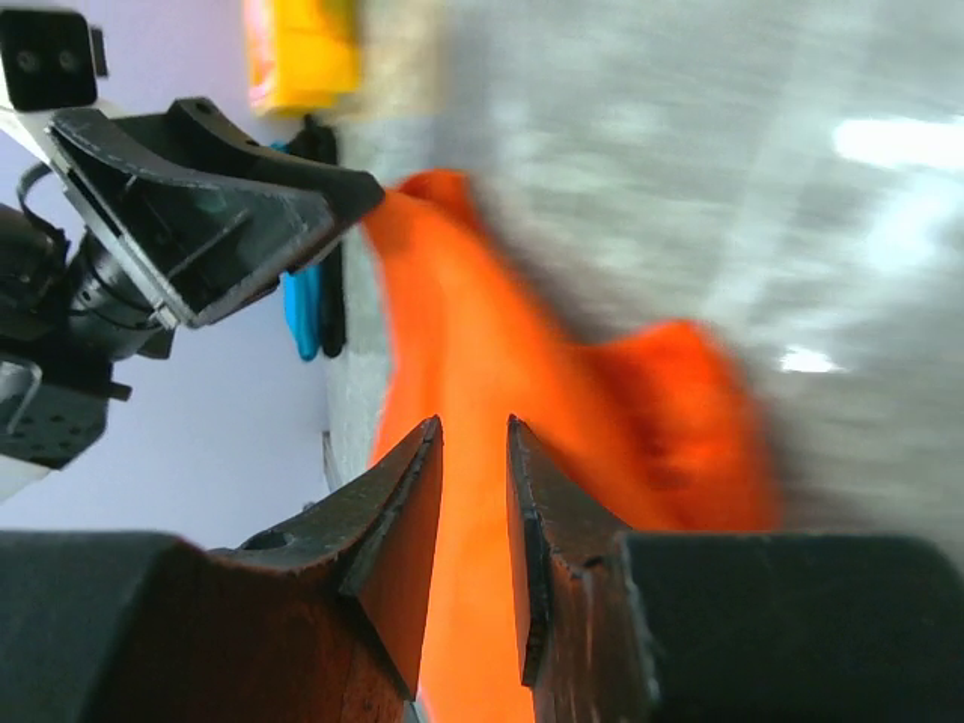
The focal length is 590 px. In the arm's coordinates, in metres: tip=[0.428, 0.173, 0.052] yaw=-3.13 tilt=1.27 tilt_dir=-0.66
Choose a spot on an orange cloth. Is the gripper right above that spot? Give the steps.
Orange cloth: at (648, 414)
Spot straight below the gripper: (616, 412)
Offset right in the image ≈ 0.021 m
Offset up in the image ≈ 0.007 m
Image right, in the arm's axes = (cos(yaw), sin(yaw)) = (cos(-3.13), sin(-3.13)) = (-1.000, -0.012)
Image up, in the arm's axes = (-sin(yaw), cos(yaw)) = (0.012, -1.000)
Move = offset right × image right + offset up × image up = 0.021 × (-1.000, -0.012) + 0.007 × (0.012, -1.000) = (-0.021, -0.007) m
Target = tip + move = (0.428, 0.173) + (-0.021, -0.007) = (0.407, 0.166) m
Distance to move = √((-0.021)² + (-0.007)²) = 0.022 m
Lined up (within 0.02 m)? 0.022 ≥ 0.02, so no
